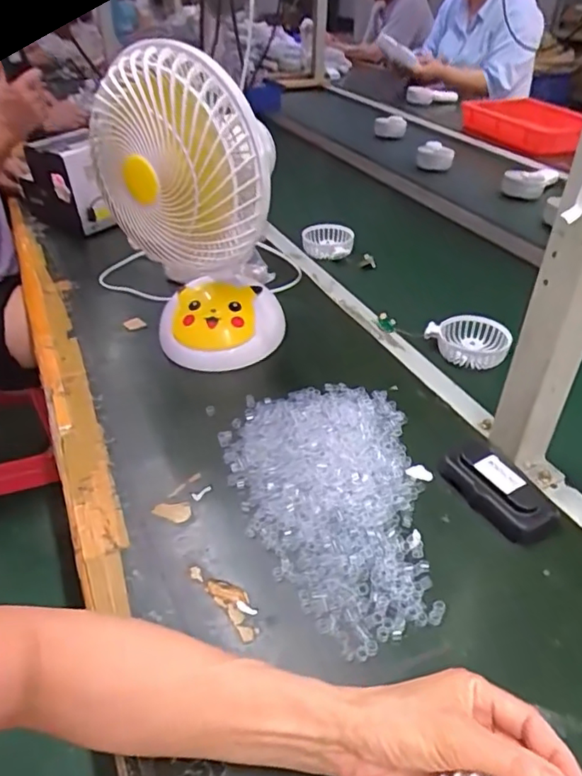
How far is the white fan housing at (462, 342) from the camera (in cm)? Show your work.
Edge pixels: (423, 333), (510, 349)
Real size ≈ 11.7 cm
Size in the image = sqrt((510 - 423)^2 + (349 - 333)^2) = 88 px
Focal length ≈ 570 px
Depth = focal length * real size / size in the image = 570 * 11.7 / 88 = 75.8 cm
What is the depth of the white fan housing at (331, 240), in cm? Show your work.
Edge pixels: (301, 242), (354, 242)
Real size ≈ 9.3 cm
Size in the image = 354 - 301 = 53 px
Depth = focal length * real size / size in the image = 570 * 9.3 / 53 = 100.0 cm
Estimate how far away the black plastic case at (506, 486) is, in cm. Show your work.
Edge pixels: (454, 450), (543, 539)
Real size ≈ 11.3 cm
Size in the image = sqrt((543 - 454)^2 + (539 - 450)^2) = 126 px
Depth = focal length * real size / size in the image = 570 * 11.3 / 126 = 51.1 cm
